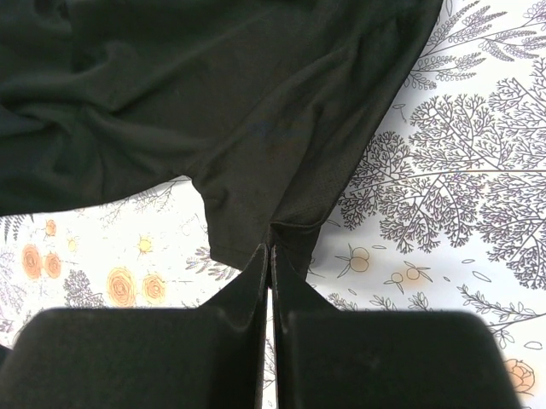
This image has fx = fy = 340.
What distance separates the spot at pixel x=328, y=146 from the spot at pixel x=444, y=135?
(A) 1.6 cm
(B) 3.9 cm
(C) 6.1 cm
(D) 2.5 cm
C
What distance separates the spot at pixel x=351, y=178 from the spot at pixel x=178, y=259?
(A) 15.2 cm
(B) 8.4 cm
A
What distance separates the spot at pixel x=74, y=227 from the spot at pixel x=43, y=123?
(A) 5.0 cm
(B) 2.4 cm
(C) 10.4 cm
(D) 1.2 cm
C
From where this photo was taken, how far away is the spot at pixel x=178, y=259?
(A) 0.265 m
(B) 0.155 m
A
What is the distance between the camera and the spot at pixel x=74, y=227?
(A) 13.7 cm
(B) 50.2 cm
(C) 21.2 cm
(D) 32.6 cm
D
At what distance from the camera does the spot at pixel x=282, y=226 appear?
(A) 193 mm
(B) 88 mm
A
